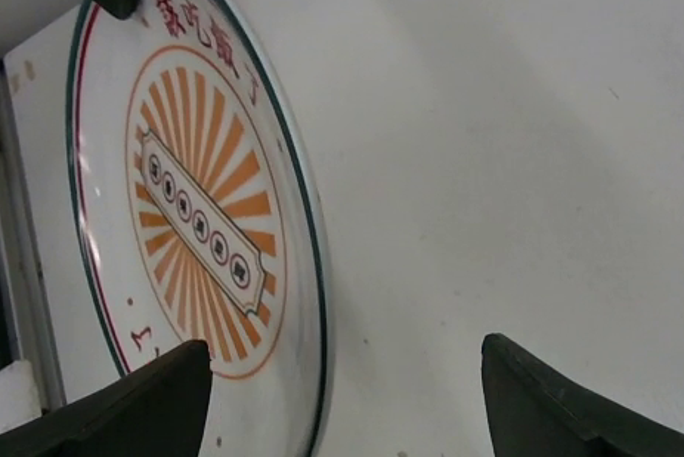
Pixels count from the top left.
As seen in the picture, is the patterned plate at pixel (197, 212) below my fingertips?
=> No.
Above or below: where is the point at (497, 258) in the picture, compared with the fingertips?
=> Above.
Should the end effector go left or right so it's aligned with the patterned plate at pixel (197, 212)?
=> Left.
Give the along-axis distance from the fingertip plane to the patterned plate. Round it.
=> 0.06 m.
